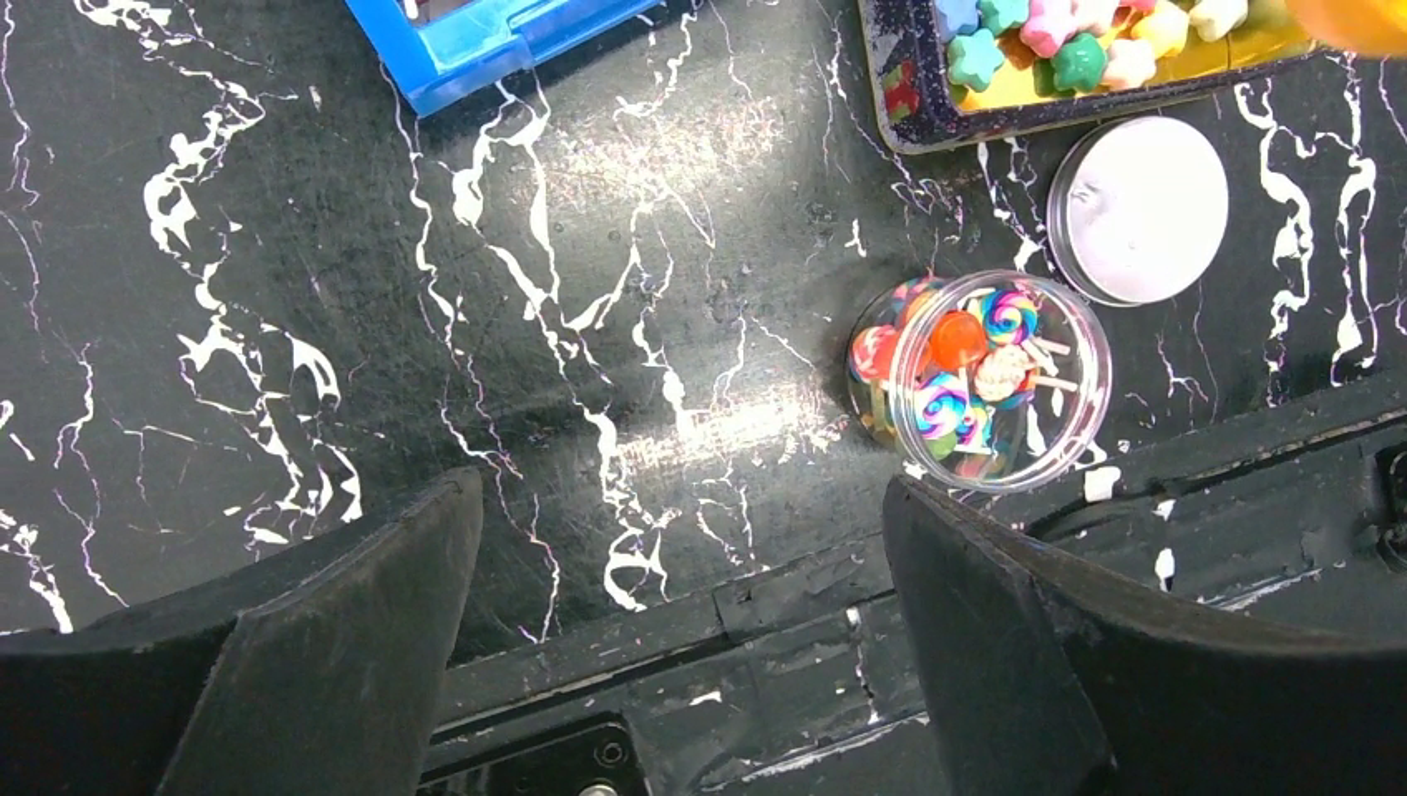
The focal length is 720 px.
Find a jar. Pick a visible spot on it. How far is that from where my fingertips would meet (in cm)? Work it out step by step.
Where the fingertips would meet: pixel (679, 490), depth ≈ 14.9 cm
Jar: pixel (979, 365), depth ≈ 28.9 cm
Ahead = object depth − fingertip depth = 28.9 − 14.9 = 14.0 cm
Right of the fingertips ≈ 11.9 cm
Down from the fingertips ≈ -3.4 cm
Total distance = √(ahead² + right² + down²) = √(14.0² + 11.9² + (-3.4)²) = 18.7 cm
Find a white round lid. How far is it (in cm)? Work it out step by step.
Pixel: (1145, 208)
Edges: (1146, 118), (1146, 302)
Size in pixels = 302 − 118 = 184 px
Actual size ≈ 8.0 cm
Depth = focal length × actual size ÷ size in pixels = 720 × 8.0 ÷ 184 = 31.3 cm
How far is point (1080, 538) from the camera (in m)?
0.351
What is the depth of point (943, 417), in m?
0.284
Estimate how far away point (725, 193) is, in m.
0.294
